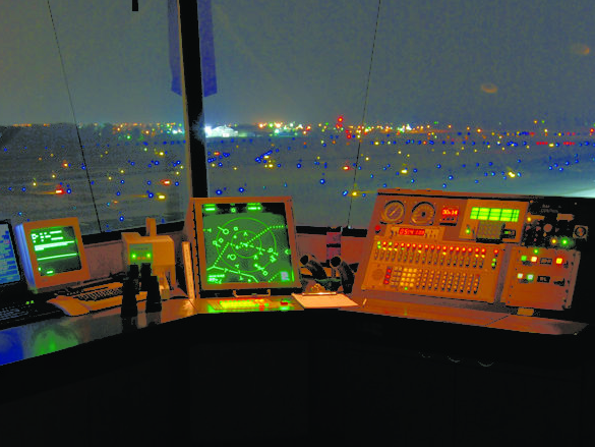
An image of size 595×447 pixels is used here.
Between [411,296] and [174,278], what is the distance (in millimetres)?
1221

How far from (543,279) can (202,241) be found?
1612 mm

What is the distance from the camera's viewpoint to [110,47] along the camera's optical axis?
479 cm

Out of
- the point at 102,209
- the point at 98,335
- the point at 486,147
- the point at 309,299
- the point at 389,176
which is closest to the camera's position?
the point at 98,335

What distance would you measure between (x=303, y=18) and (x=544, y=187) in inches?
1072

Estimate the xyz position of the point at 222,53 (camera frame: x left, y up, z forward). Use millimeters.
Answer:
(516, 1161, 4705)

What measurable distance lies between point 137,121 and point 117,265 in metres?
2.04

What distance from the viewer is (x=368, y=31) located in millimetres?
4296

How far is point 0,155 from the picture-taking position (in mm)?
60436

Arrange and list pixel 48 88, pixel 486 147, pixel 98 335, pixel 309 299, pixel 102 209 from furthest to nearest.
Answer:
pixel 486 147 → pixel 102 209 → pixel 48 88 → pixel 309 299 → pixel 98 335

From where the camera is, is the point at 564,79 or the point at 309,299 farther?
the point at 564,79

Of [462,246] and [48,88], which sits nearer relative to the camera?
[462,246]

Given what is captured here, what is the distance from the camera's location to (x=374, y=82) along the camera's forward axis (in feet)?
14.1

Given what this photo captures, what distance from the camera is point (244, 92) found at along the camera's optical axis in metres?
5.58

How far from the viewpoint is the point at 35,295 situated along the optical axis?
3.25 meters

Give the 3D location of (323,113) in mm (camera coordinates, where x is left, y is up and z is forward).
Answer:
(-203, 864, 5476)

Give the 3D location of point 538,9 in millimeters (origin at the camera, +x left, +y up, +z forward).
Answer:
(-1549, 1380, 4590)

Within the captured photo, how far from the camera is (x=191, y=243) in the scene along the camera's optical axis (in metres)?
3.50

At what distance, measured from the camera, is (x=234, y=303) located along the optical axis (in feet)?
10.8

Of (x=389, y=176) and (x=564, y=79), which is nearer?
(x=564, y=79)

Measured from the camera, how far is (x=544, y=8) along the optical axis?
15.3 ft

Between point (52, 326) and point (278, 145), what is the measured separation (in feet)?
189

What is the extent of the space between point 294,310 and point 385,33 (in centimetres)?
206
